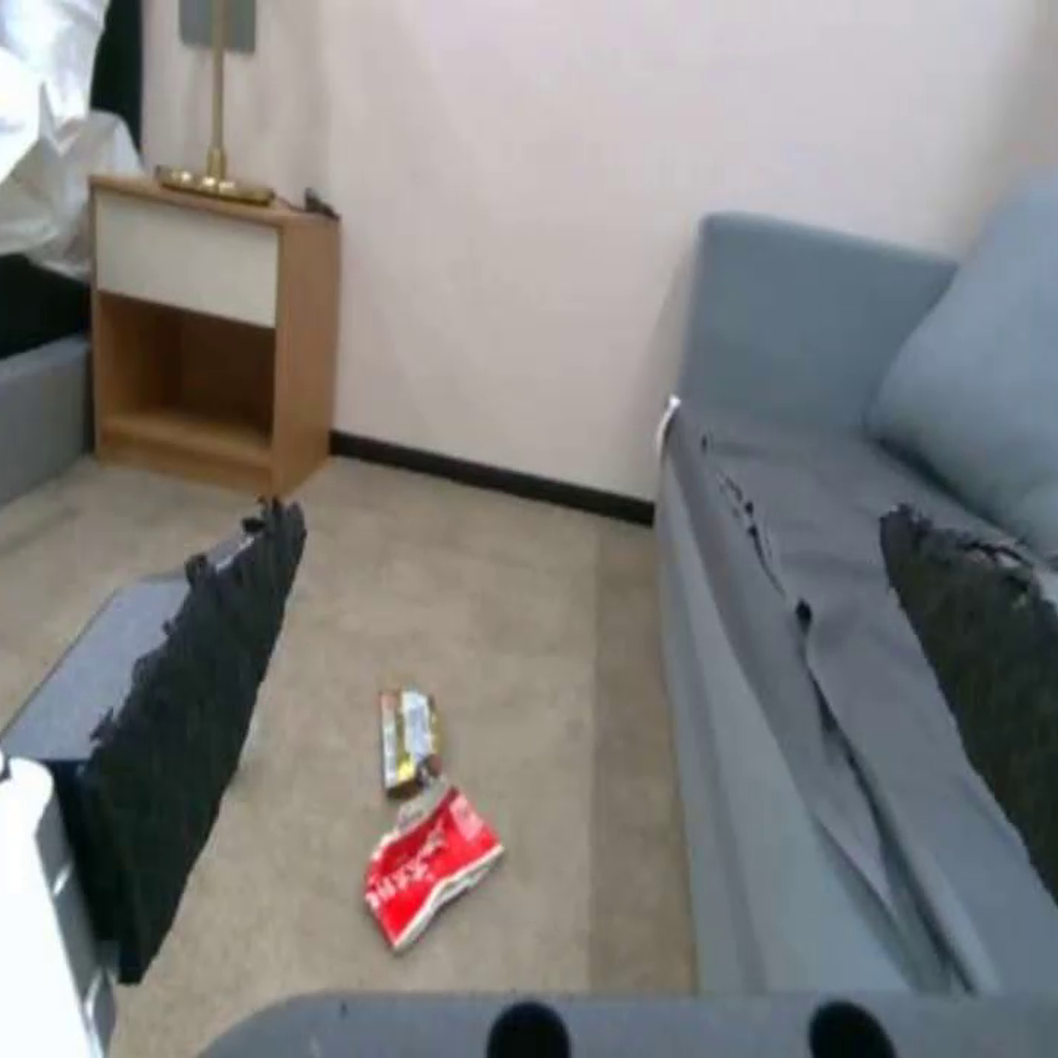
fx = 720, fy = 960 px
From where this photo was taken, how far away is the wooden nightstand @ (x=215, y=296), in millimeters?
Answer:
1413 mm.
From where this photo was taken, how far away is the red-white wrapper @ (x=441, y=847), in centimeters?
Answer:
78.3 cm.
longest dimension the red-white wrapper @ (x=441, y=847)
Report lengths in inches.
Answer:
5.9 in.
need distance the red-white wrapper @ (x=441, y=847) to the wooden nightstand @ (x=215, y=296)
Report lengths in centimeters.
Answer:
102.6 cm.
